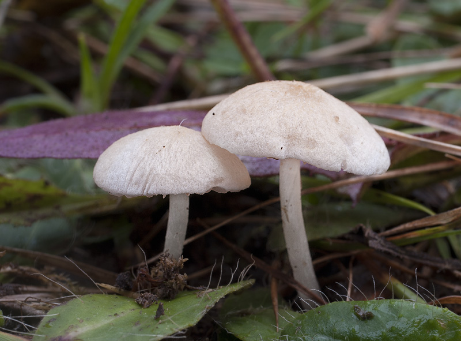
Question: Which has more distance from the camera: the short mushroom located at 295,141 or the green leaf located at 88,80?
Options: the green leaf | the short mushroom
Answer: the green leaf

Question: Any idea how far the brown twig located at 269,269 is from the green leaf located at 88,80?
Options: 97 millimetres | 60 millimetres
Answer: 60 millimetres

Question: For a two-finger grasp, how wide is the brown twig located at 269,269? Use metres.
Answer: 0.001 metres

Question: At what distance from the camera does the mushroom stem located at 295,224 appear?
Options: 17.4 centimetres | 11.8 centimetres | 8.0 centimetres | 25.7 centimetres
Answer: 8.0 centimetres

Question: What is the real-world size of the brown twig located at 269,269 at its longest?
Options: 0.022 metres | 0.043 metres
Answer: 0.022 metres

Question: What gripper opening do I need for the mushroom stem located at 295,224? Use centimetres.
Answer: 0.3 centimetres

